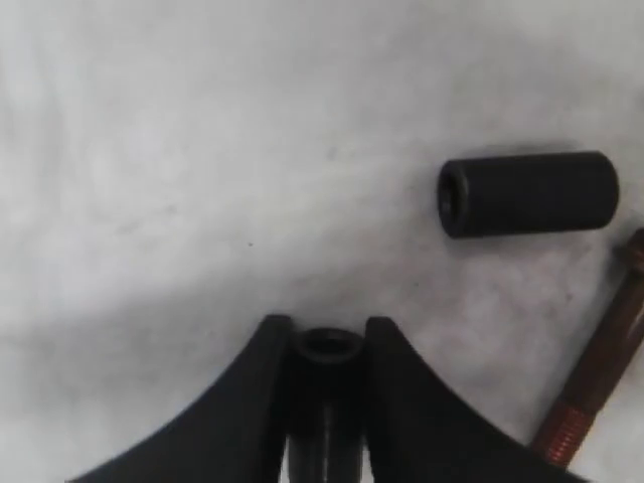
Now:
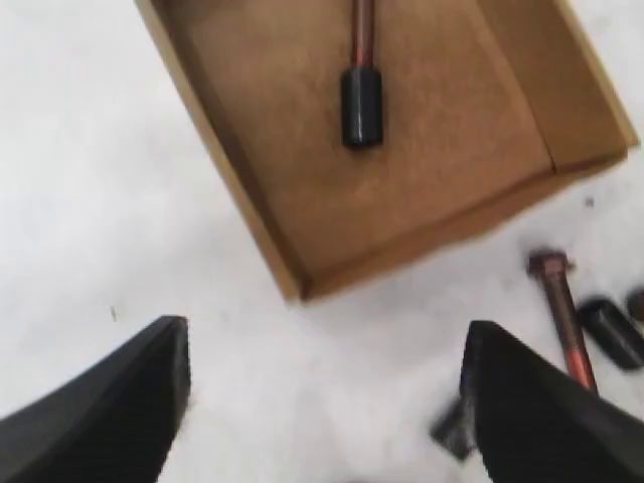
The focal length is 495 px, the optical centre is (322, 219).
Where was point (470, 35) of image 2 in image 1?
out of view
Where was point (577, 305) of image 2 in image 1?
out of view
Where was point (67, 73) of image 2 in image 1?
out of view
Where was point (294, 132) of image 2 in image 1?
out of view
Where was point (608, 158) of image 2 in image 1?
out of view
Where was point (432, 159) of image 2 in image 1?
out of view
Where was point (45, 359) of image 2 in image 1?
out of view
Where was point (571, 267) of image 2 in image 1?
out of view
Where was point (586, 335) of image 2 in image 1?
out of view
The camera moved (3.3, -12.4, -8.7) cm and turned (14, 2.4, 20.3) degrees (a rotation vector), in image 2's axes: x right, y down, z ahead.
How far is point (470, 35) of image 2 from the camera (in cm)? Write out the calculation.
In image 1: out of view, so can't triangulate
Estimated depth ≈ 23.4 cm
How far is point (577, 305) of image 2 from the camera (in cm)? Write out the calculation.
In image 1: out of view, so can't triangulate
Estimated depth ≈ 23.0 cm
